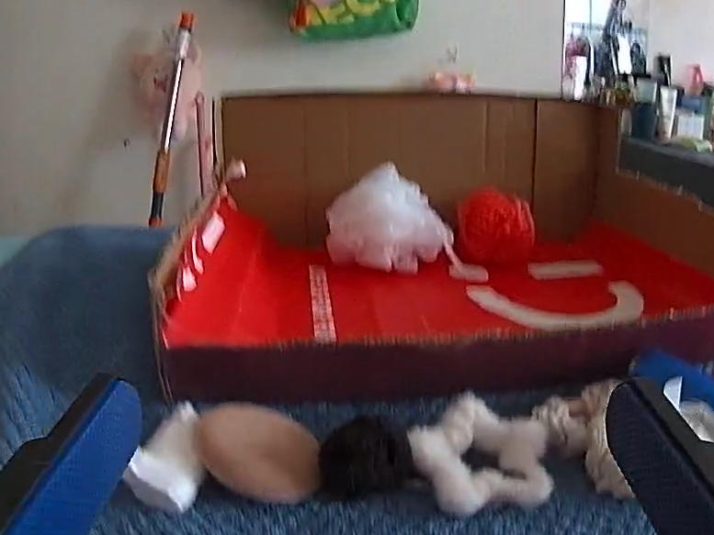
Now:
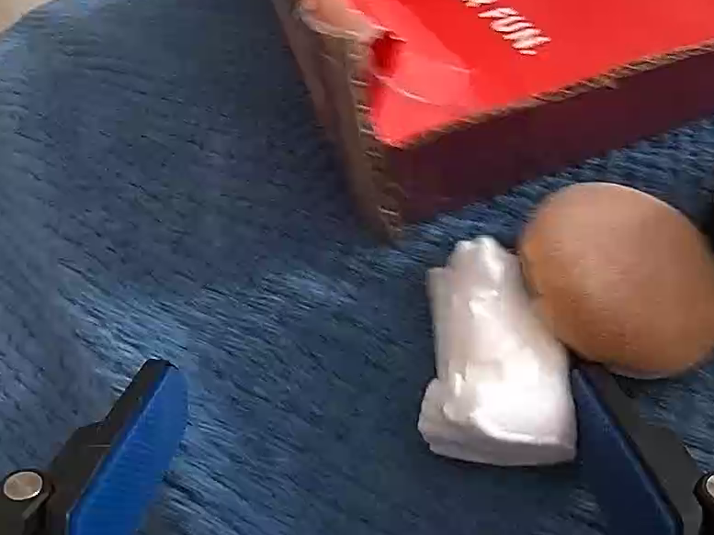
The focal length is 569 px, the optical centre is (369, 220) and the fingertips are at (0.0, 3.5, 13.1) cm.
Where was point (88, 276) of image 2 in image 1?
[29, 372]
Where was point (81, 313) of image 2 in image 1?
[15, 380]
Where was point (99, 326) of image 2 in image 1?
[23, 393]
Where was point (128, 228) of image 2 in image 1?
[59, 362]
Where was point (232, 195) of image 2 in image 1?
[117, 367]
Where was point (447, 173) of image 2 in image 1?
[194, 373]
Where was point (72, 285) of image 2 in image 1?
[18, 370]
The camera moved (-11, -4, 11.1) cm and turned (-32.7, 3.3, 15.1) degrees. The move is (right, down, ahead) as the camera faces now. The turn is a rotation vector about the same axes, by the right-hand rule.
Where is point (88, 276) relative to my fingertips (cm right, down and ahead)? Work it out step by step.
Match in image 1: (29, 372)
Lens distortion: too large to triangulate
Depth ≈ 15.3 cm
Right of the camera ≈ -8.3 cm
Down from the camera ≈ 1.7 cm
From the fingertips = (right, down, depth) − fingertips = (-8.3, 1.7, 15.3) − (0.0, 3.5, 13.1) = (-8.3, -1.8, 2.2) cm
Between the fingers? no
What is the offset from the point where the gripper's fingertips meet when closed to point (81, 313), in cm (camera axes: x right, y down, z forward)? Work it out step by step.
Match in image 1: (15, 380)
Lens distortion: too large to triangulate
Depth ≈ 14.1 cm
Right of the camera ≈ -8.0 cm
Down from the camera ≈ 2.6 cm
From the fingertips = (right, down, depth) − fingertips = (-8.0, 2.6, 14.1) − (0.0, 3.5, 13.1) = (-8.0, -0.9, 1.0) cm
Between the fingers? no
